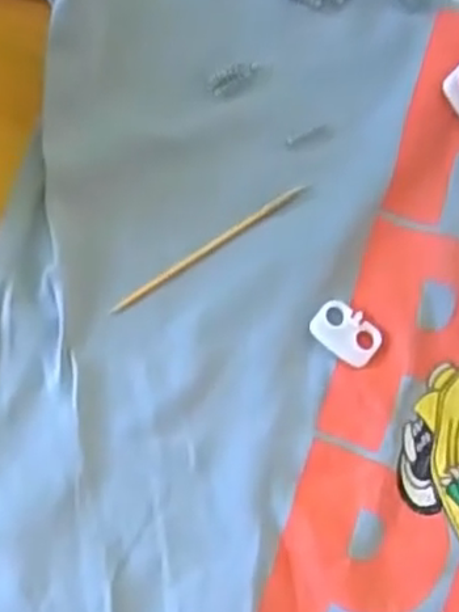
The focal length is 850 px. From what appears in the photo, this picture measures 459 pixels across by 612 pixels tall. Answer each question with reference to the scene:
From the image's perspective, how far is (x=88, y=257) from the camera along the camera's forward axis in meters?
0.22

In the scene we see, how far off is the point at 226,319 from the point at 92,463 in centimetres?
5.1

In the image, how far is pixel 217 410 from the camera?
218 mm

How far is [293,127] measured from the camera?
0.24 meters

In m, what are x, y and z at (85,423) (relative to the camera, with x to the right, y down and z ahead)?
(-0.036, 0.030, 0.211)

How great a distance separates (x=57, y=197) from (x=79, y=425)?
0.190 ft

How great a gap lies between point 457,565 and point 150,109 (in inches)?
5.65

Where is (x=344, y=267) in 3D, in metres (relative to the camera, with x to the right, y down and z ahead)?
(0.030, -0.010, 0.233)

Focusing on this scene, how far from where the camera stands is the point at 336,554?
0.21 metres

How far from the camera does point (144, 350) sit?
0.717 ft

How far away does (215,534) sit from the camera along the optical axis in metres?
0.21

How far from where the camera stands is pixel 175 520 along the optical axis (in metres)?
0.21

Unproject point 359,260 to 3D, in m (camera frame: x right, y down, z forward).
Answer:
(0.035, -0.012, 0.234)

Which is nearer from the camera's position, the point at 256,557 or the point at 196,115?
the point at 256,557

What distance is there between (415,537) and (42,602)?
0.10 metres

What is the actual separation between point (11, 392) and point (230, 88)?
10.0cm

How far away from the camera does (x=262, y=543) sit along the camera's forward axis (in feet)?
0.69

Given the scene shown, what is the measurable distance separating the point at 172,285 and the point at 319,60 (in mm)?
76

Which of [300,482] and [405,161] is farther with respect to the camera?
[405,161]

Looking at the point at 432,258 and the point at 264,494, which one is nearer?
the point at 264,494

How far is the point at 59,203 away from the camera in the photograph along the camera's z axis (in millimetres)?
219
